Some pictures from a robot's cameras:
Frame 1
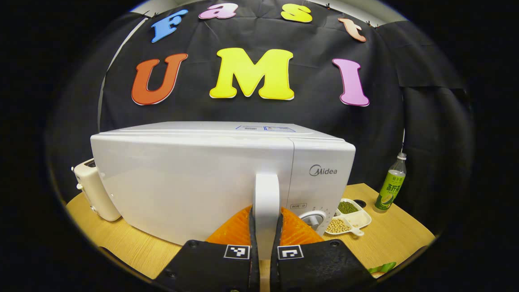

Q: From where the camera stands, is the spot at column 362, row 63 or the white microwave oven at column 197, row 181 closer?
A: The white microwave oven at column 197, row 181.
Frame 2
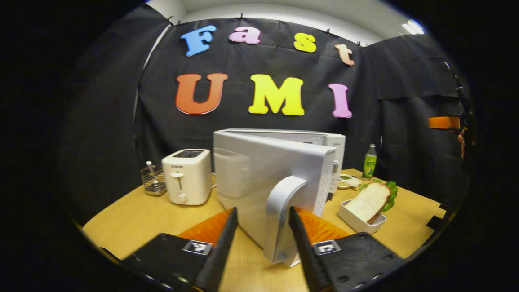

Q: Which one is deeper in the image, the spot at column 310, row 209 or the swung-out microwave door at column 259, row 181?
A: The swung-out microwave door at column 259, row 181.
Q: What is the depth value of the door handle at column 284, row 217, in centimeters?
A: 12.7 centimeters.
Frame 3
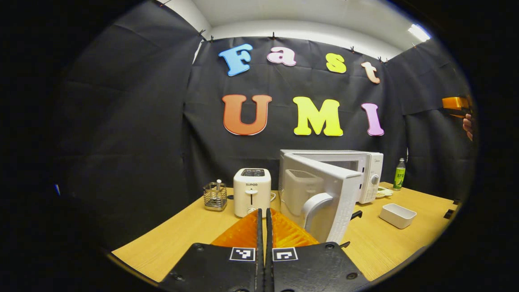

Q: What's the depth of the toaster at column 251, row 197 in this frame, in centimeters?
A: 40.3 centimeters.
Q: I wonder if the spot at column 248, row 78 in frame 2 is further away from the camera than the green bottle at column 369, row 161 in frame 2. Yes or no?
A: Yes.
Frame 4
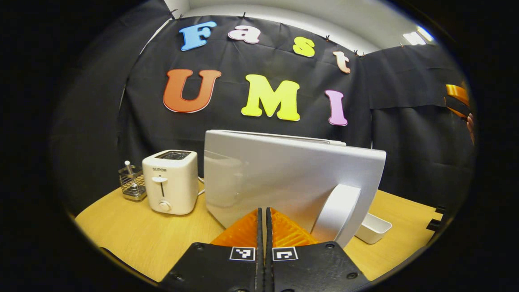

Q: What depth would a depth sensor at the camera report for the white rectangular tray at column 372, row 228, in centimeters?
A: 19.4 centimeters.
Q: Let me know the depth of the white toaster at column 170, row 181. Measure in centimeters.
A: 27.3 centimeters.
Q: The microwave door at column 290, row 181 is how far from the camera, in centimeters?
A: 14.7 centimeters.
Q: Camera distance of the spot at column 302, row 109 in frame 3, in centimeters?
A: 85.2 centimeters.
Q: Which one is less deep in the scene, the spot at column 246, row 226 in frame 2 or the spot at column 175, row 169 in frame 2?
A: The spot at column 246, row 226 in frame 2.
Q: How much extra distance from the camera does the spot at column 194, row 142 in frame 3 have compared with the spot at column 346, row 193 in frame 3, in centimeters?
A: 69.4 centimeters.
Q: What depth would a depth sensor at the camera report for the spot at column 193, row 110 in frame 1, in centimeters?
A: 51.4 centimeters.
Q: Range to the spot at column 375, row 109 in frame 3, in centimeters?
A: 78.3 centimeters.
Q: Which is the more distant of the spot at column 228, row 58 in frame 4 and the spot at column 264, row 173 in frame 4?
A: The spot at column 228, row 58 in frame 4.
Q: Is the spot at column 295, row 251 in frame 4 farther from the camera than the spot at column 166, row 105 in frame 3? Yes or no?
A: No.
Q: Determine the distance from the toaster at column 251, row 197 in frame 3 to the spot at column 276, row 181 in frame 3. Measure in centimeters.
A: 43.4 centimeters.
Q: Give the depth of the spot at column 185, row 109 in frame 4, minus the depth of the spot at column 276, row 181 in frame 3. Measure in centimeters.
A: -17.8 centimeters.
